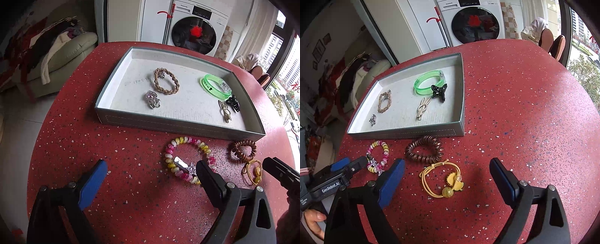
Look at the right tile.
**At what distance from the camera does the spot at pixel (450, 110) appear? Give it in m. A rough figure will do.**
I'd say 0.19m.

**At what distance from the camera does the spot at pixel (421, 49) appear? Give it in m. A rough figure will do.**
I'd say 0.86m.

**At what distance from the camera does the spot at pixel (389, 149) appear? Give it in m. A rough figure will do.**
I'd say 0.19m.

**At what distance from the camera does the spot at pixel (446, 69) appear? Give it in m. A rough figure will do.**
I'd say 0.27m.

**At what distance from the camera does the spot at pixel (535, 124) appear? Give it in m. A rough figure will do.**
I'd say 0.14m.

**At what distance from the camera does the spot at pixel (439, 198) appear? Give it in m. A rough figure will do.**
I'd say 0.13m.

